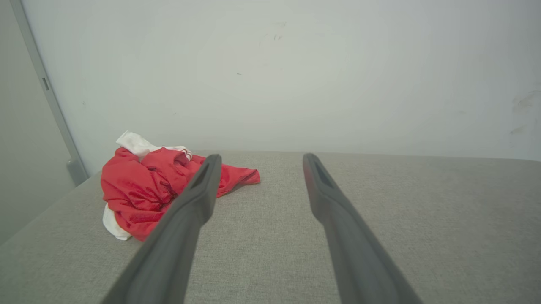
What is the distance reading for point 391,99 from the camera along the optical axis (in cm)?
59.2

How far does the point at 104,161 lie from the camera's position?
0.75 m

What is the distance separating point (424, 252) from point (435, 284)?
0.04 metres

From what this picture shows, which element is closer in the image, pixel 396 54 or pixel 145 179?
pixel 145 179

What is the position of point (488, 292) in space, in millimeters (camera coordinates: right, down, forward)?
(230, 156, 196)

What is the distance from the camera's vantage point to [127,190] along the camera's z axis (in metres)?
0.26

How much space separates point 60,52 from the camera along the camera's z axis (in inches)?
23.25

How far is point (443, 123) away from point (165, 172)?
0.75 metres

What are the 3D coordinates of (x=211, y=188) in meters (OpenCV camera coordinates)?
(-0.024, 0.019, 0.087)

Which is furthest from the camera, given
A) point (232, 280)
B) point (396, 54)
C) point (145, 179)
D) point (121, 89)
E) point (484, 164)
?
point (121, 89)

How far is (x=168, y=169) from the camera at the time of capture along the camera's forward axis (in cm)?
28.0

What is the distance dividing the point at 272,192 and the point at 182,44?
0.49 m

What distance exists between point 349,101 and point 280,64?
0.735 ft

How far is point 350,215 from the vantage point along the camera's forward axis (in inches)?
2.70

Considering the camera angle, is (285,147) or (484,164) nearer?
(484,164)

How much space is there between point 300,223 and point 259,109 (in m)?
0.41

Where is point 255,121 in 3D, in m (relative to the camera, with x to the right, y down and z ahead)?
(-0.041, -0.072, 0.644)

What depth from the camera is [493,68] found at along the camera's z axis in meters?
0.54

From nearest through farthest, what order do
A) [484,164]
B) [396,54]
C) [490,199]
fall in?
[490,199]
[484,164]
[396,54]

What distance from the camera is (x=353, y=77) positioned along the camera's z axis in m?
0.57

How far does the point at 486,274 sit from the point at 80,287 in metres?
0.45

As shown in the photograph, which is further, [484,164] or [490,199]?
[484,164]

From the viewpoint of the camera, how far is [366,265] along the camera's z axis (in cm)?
5.5
